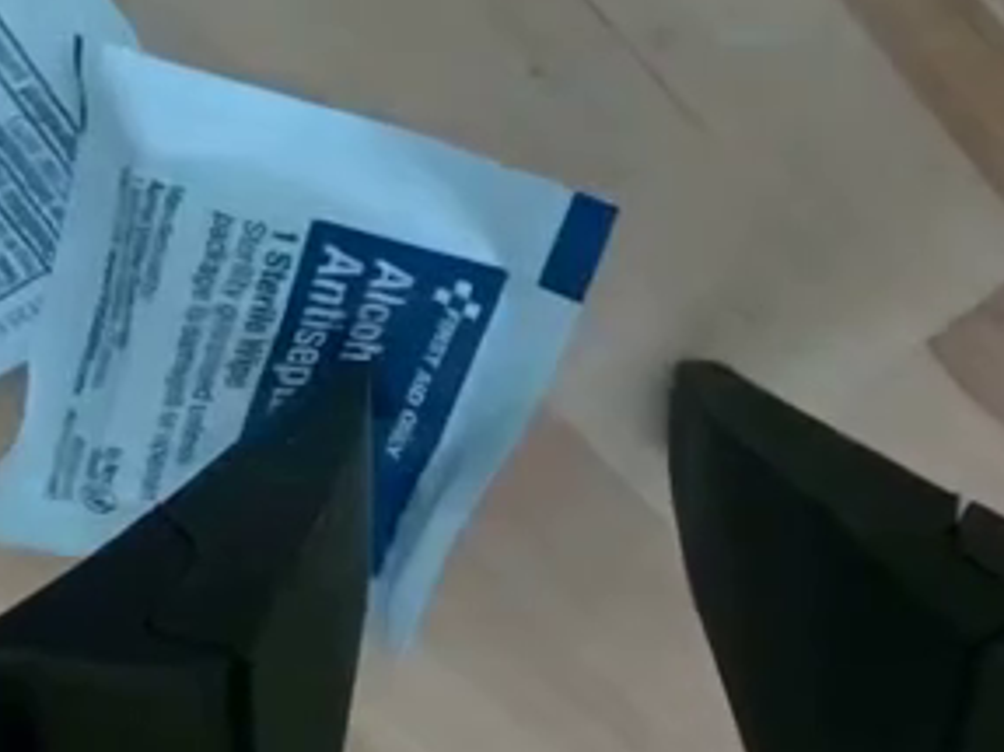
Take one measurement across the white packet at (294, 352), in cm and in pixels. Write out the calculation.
Real size: about 4.3 cm
Endpoints: (48, 293), (534, 410)
Size in pixels = sqrt((534 - 48)^2 + (410 - 293)^2) = 500 px
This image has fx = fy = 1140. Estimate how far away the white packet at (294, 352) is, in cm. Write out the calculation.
Depth = focal length * real size / size in pixels = 1140 * 4.3 / 500 = 9.8 cm
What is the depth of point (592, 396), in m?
0.100
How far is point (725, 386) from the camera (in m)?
0.099
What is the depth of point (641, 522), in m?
0.105
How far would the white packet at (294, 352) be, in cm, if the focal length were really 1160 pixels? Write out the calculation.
Depth = focal length * real size / size in pixels = 1160 * 4.3 / 500 = 10.0 cm
